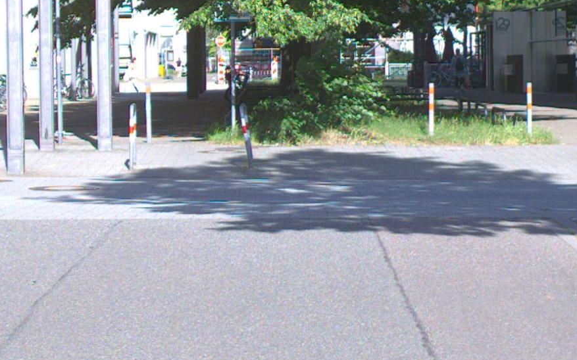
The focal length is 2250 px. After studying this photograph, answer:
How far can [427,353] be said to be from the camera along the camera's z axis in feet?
36.1

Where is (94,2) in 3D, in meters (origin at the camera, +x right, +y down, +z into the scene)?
(-3.56, -3.22, 41.17)

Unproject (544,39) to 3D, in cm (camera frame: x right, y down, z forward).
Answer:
(854, -466, 7501)

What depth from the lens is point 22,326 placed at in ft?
39.6

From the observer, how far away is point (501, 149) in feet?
108

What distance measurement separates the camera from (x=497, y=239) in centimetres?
1642

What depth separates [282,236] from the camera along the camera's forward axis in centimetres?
1672

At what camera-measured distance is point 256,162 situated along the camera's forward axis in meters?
29.9

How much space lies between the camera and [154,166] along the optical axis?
96.7ft

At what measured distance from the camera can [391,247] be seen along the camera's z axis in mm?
16015

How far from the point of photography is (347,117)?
3529cm
